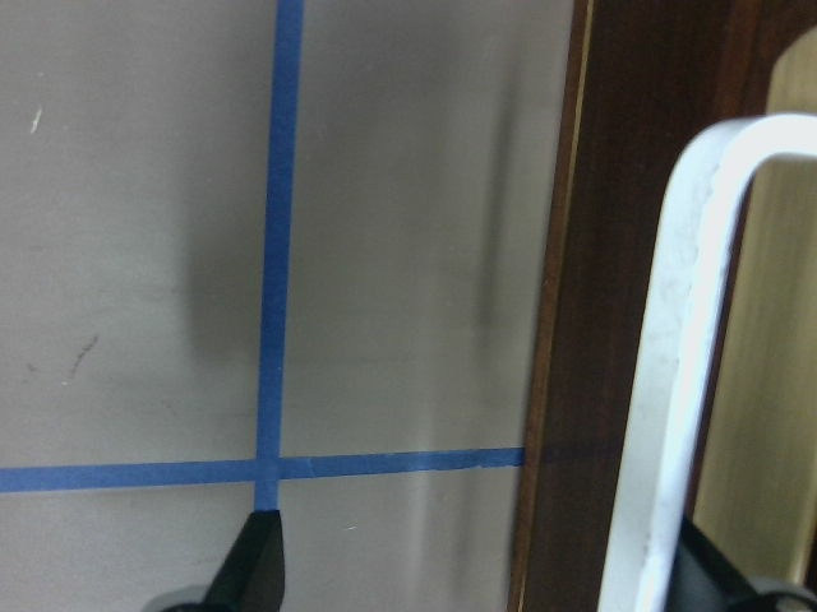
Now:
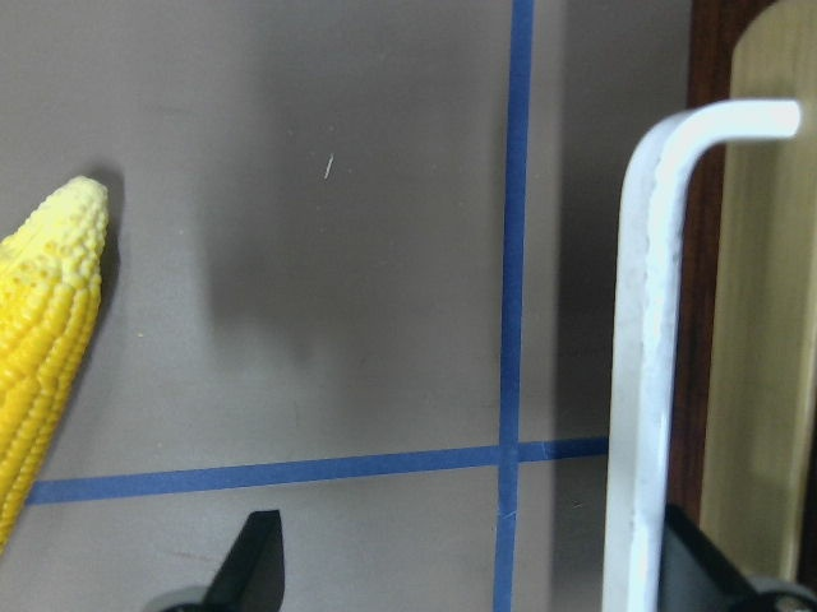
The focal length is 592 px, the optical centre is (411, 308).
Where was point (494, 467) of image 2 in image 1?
[249, 483]
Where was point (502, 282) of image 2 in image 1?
[263, 275]
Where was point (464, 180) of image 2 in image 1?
[216, 153]
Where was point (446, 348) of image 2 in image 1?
[191, 347]
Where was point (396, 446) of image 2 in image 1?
[126, 457]
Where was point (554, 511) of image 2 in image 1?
[322, 534]
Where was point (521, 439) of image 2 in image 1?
[283, 453]
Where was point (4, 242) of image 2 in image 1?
out of view
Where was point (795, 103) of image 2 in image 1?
moved
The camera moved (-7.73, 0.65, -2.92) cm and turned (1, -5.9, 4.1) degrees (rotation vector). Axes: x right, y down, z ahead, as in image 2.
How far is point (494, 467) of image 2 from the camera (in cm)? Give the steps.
In image 1: (249, 483)
Lens distortion: small
With the camera's turn undone = (249, 483) rotated by (-1, 5.9, -4.1) degrees = (325, 499)
Disparity in x = 325 - 494 = -169 px
Pixels from centre = 325 - 411 = -86 px
Depth = (focal length · move right - pixels from centre · move ahead) / disparity = (592 · (-7.73) - (-86) · (-2.92)) / (-169) = (-4576.16 - 251.12) / (-169) = -4827.28 / (-169) = 28.6 cm
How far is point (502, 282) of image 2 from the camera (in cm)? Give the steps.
In image 1: (263, 275)
Lens distortion: small
With the camera's turn undone = (263, 275) rotated by (-1, 5.9, -4.1) degrees = (325, 294)
Disparity in x = 325 - 502 = -177 px
Pixels from centre = 325 - 411 = -86 px
Depth = (focal length · move right - pixels from centre · move ahead) / disparity = (592 · (-7.73) - (-86) · (-2.92)) / (-177) = (-4576.16 - 251.12) / (-177) = -4827.28 / (-177) = 27.3 cm
